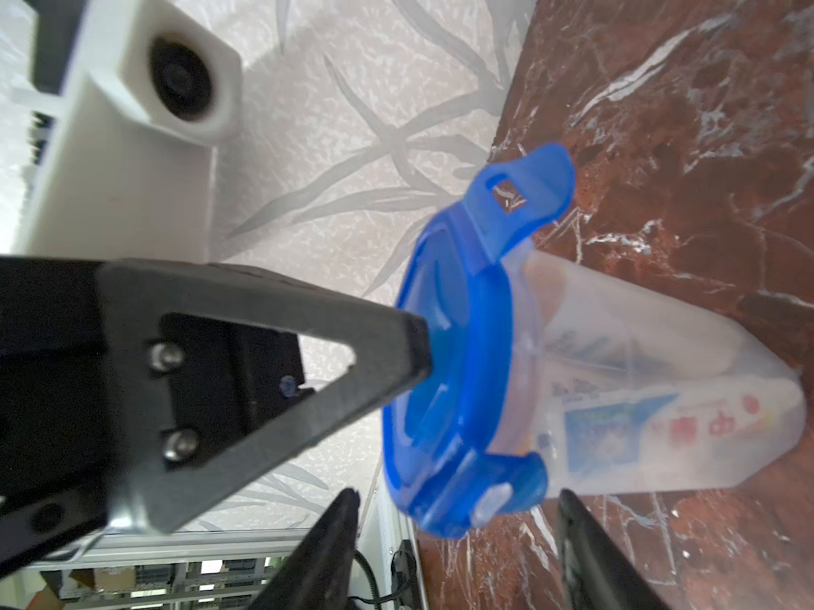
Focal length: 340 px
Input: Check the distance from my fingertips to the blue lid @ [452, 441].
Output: 1.1 in
